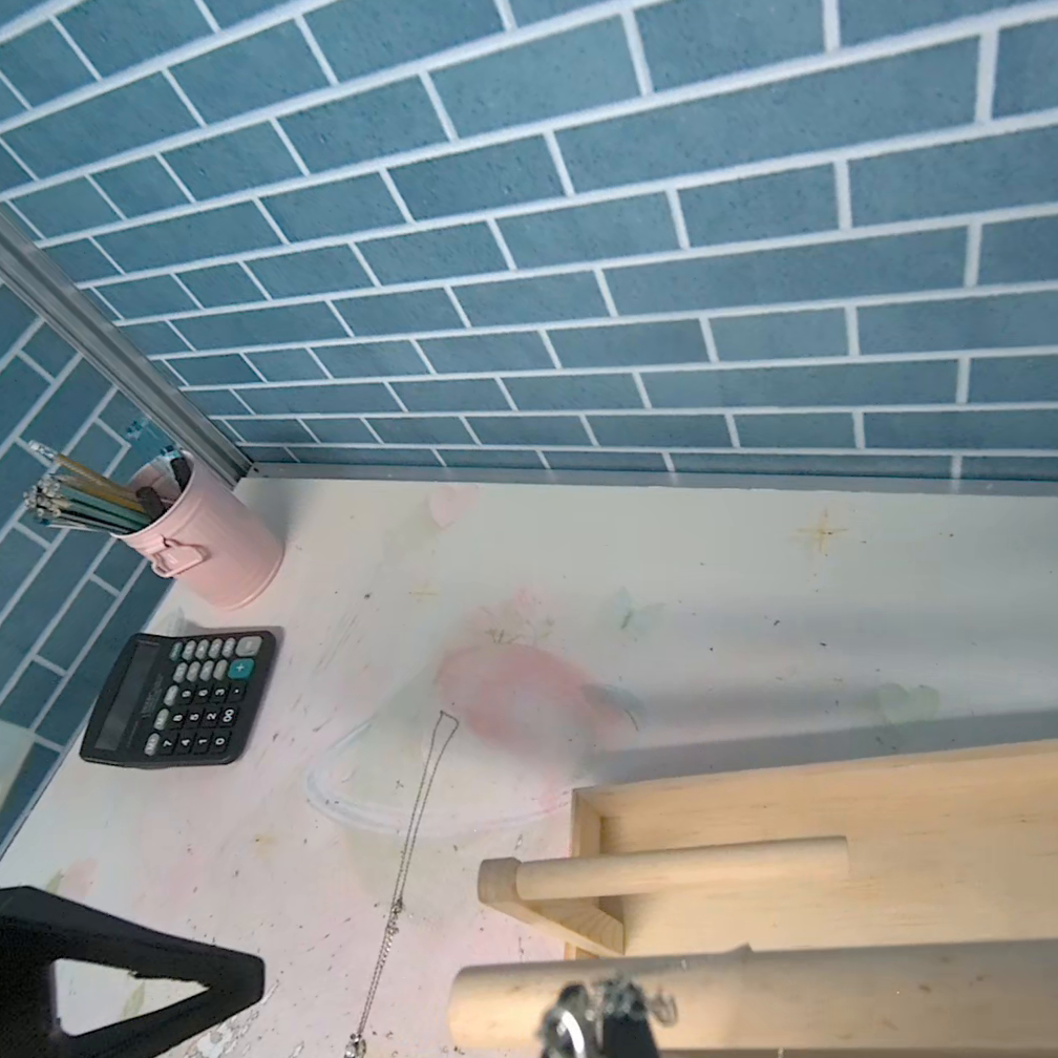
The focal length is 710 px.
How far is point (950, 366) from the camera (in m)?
0.44
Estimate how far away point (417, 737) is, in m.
0.54
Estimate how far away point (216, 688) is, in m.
0.62
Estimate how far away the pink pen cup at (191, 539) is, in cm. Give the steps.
True size ≈ 9.4 cm
Edges: (160, 575), (233, 493)
Apparent size = √((233 - 160)² + (575 - 493)²) = 110 px
Distance from the camera = focal length × true size / apparent size = 710 × 9.4 / 110 = 60.7 cm
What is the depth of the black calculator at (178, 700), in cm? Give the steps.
True size ≈ 11.8 cm
Edges: (177, 637), (180, 765)
Apparent size = √((180 - 177)² + (765 - 637)²) = 128 px
Distance from the camera = focal length × true size / apparent size = 710 × 11.8 / 128 = 65.5 cm
